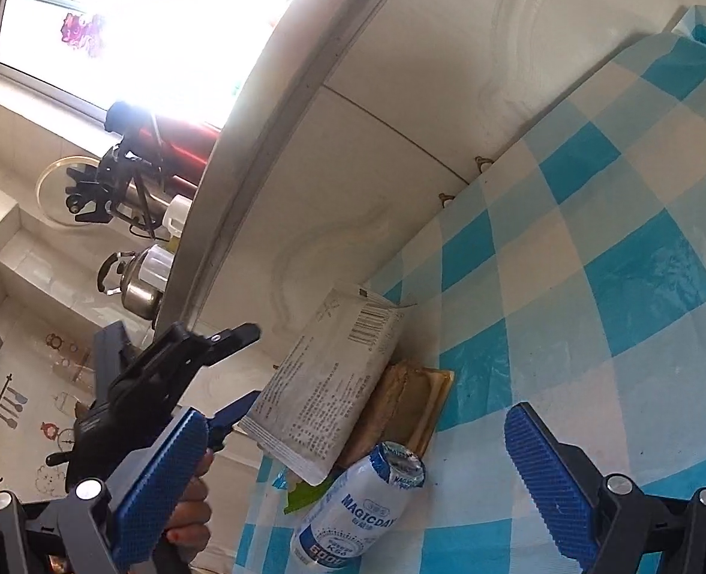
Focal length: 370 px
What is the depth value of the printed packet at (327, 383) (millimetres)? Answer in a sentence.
The printed packet at (327, 383) is at a depth of 244 millimetres.
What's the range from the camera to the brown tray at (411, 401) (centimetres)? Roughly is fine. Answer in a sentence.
Measured from the camera, the brown tray at (411, 401) is 20 centimetres away.
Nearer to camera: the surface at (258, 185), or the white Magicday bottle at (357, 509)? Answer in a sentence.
Looking at the surface at (258, 185) and the white Magicday bottle at (357, 509), what sits nearer the lens is the white Magicday bottle at (357, 509).
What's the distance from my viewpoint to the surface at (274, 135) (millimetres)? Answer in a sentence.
The distance from the camera to the surface at (274, 135) is 317 millimetres.
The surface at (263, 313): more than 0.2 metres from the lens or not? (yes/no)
yes
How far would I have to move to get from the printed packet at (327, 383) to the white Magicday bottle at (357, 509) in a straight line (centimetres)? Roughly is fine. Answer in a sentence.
The distance from the printed packet at (327, 383) to the white Magicday bottle at (357, 509) is 9 centimetres.
